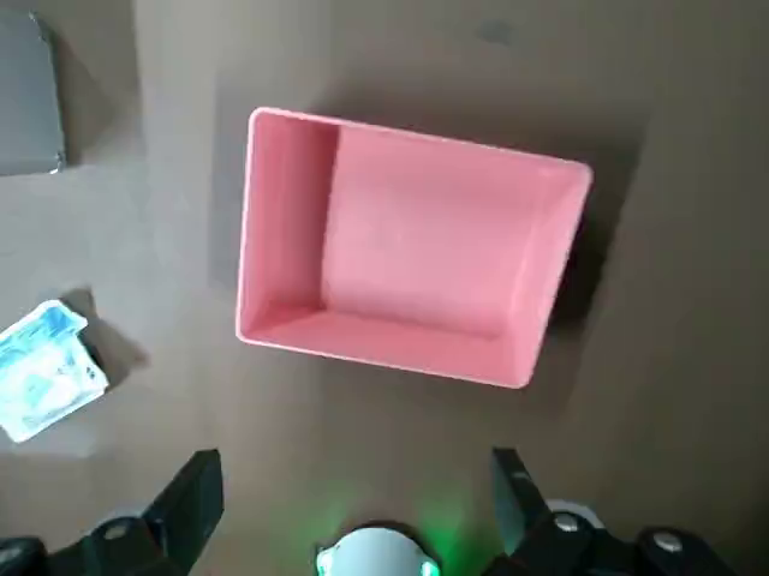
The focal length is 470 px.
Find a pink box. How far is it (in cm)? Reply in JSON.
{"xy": [399, 249], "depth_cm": 56.2}
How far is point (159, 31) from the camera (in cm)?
50.2
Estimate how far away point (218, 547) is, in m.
0.737
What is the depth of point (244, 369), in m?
0.630
